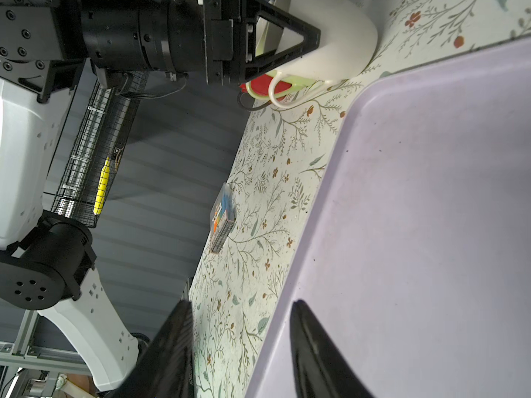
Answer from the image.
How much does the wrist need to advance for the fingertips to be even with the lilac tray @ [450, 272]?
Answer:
~3.5 centimeters
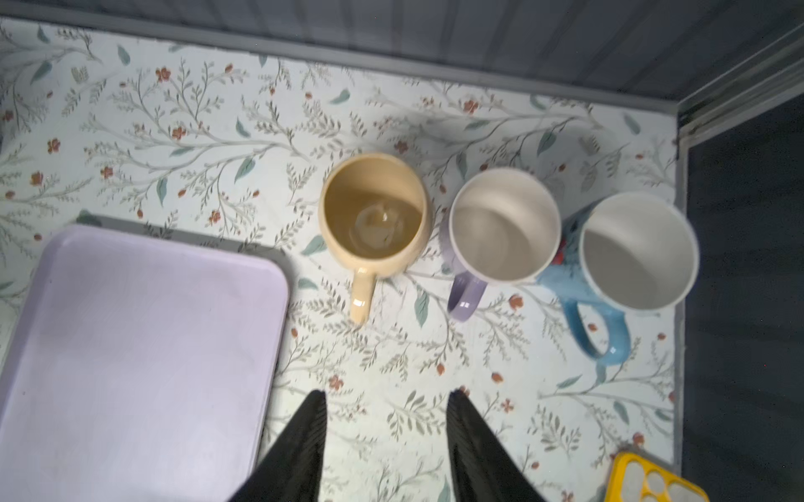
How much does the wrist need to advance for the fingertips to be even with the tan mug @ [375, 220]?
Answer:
~22.0 centimeters
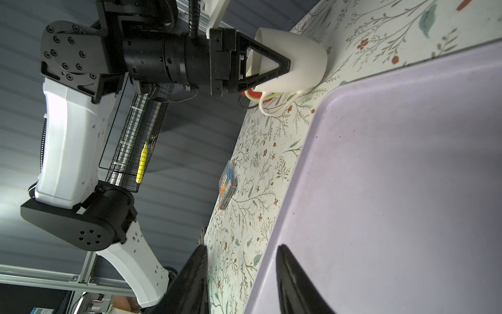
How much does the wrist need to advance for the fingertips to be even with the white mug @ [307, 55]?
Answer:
~22.0 centimeters
